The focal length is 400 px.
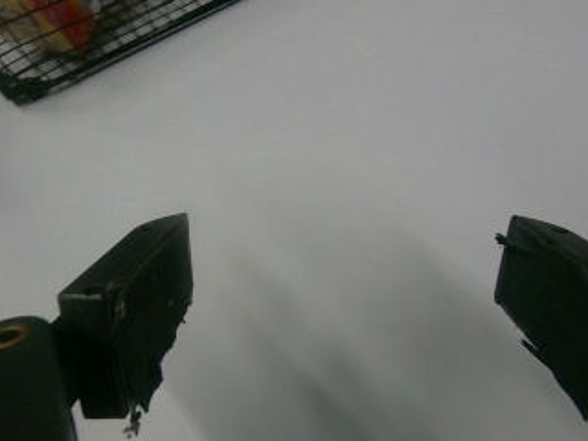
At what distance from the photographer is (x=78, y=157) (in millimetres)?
218

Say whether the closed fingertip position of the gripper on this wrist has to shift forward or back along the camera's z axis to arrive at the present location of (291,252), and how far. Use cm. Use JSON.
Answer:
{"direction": "forward", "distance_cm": 6.7}

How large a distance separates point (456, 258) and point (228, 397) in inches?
4.34

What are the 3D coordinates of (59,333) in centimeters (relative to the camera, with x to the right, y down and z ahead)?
(-3.7, 1.8, 6.3)

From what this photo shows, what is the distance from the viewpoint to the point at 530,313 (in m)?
0.083

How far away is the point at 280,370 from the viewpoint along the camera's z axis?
0.151 metres

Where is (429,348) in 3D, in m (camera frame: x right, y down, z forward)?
(0.052, 0.049, 0.153)

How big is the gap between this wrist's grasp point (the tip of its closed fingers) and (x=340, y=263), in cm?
6.4

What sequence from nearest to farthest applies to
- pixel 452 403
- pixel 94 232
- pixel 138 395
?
pixel 138 395 → pixel 452 403 → pixel 94 232

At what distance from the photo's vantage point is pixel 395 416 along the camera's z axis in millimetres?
140

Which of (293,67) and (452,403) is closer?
(452,403)

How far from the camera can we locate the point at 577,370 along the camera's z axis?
7.1 cm

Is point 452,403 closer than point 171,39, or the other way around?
point 452,403

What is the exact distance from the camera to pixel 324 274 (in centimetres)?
17.2

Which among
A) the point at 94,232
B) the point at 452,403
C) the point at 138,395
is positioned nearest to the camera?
the point at 138,395

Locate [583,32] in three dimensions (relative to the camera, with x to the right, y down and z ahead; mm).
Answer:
(195, -127, 262)

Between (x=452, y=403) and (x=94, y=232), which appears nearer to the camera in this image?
(x=452, y=403)

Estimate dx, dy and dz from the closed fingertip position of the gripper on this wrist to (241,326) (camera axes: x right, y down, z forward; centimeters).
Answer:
(-3.3, 3.6, 4.9)

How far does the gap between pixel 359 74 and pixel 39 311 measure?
0.690ft

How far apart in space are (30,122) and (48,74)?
40mm

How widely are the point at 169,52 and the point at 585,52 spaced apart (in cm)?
27.1

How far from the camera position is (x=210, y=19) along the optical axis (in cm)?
28.8

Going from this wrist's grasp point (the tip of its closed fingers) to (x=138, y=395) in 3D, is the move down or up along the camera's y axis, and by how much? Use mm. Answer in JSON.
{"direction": "down", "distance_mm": 24}

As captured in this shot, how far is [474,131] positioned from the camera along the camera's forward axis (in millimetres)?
215

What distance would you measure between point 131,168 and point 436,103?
0.569 feet

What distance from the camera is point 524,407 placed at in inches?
5.49

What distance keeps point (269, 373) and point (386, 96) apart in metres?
0.168
